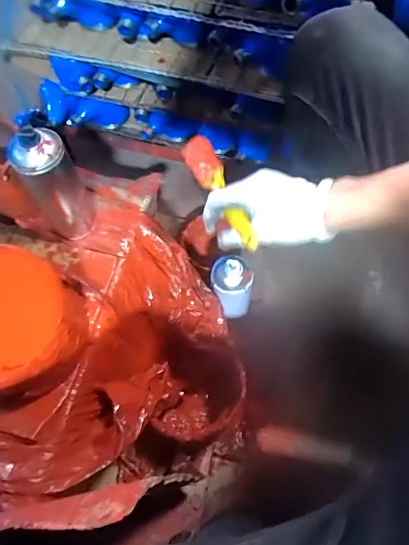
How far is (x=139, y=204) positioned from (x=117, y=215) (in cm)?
4.0

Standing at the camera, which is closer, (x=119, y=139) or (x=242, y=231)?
(x=242, y=231)

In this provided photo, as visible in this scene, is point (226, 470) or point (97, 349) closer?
point (97, 349)

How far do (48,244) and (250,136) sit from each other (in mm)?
388

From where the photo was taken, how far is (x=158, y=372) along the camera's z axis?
2.083 feet

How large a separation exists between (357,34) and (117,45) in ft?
1.445

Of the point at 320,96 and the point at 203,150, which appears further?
the point at 203,150

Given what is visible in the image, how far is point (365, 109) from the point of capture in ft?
1.401

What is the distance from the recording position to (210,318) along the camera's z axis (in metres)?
0.651

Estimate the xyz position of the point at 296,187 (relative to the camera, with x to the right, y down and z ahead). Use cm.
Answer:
(9.8, -9.1, 46.5)

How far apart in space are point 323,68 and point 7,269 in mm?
402

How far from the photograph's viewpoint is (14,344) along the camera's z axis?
18.30 inches

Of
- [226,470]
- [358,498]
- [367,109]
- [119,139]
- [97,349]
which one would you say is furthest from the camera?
[119,139]

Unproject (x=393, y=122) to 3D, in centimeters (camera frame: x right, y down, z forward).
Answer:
(18.2, -14.5, 42.1)

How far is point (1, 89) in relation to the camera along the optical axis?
0.912 meters

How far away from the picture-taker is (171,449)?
67.0cm

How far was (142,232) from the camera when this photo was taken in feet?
2.027

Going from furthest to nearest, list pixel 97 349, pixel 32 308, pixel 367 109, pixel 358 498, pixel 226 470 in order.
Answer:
pixel 226 470 > pixel 97 349 > pixel 32 308 > pixel 367 109 > pixel 358 498

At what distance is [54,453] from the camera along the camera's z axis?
495 mm

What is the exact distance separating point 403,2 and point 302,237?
0.300m

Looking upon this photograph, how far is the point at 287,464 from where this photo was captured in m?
0.681

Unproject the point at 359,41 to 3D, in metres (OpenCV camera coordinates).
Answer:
(0.148, -0.221, 0.418)

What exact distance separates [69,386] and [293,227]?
32.2 cm
